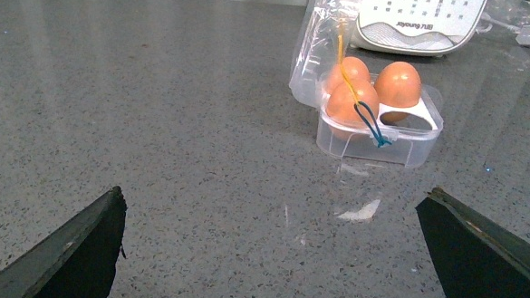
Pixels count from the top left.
How far must the arm move sideways so the gripper is aligned with the smooth orange-brown egg seen at (398, 83)? (Unit: cm) No need to be exact. right: 13 cm
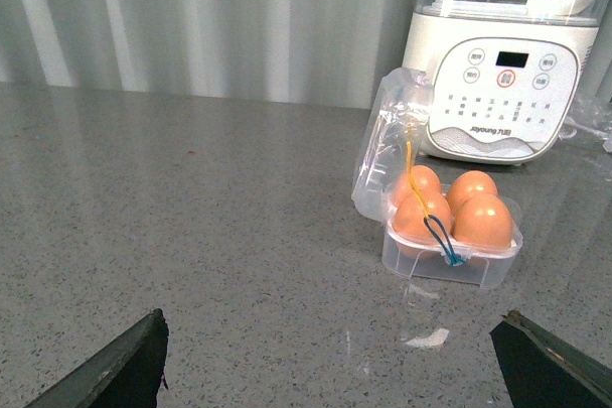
How far must the arm move sideways so the gripper is aligned with the smooth orange-brown egg seen at (483, 219)? (Unit: cm) No need to be exact. right: 13 cm
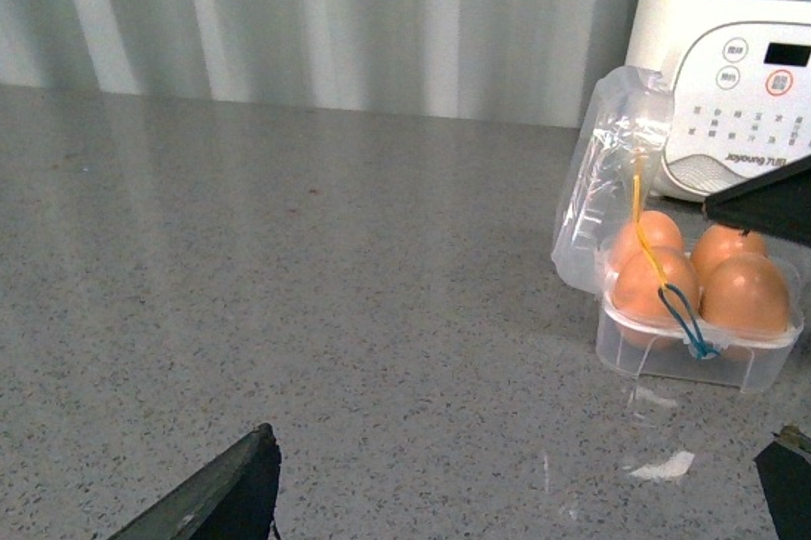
How far must the arm move sideways so the gripper is aligned with the smooth orange-brown egg seen at (745, 298)? (Unit: cm) No need to be exact. right: 13 cm
